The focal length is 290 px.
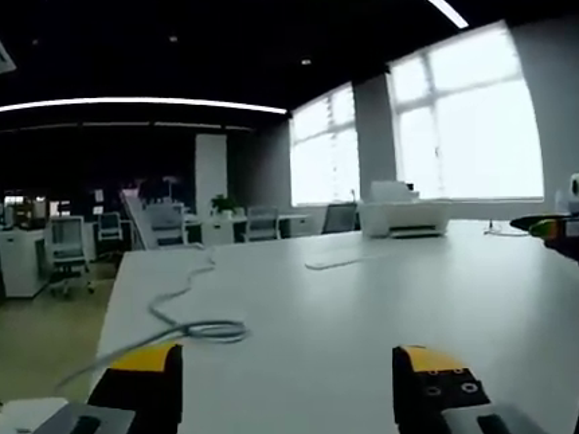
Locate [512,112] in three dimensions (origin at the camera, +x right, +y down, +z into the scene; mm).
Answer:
(2096, -977, 1895)

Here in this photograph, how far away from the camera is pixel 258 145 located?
5.809m

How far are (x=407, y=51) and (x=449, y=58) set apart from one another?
1.692 feet

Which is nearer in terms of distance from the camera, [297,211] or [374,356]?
[374,356]

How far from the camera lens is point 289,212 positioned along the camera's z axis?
5094 millimetres

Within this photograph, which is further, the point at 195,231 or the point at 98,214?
the point at 98,214

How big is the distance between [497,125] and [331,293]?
2.695 m

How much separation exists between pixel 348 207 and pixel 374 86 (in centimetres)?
164.0

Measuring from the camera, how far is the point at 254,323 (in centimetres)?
34.4

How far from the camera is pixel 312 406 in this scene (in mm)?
173

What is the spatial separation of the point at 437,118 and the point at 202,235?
292.7 cm

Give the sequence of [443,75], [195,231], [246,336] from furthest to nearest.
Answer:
1. [195,231]
2. [443,75]
3. [246,336]

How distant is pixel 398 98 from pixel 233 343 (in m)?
3.484

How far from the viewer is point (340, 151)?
13.124 feet

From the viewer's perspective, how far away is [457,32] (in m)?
2.075

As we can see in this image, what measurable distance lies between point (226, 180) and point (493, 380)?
600.1 cm

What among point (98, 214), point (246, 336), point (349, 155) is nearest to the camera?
point (246, 336)

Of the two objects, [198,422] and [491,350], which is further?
[491,350]

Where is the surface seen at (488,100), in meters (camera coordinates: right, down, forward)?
(1.958, -1.141, 2.091)

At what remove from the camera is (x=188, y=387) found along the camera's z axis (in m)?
0.193

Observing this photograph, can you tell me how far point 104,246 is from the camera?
4.417m

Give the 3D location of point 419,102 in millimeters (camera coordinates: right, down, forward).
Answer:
(1502, -1307, 2813)

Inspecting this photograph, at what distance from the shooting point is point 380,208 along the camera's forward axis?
1.211 m
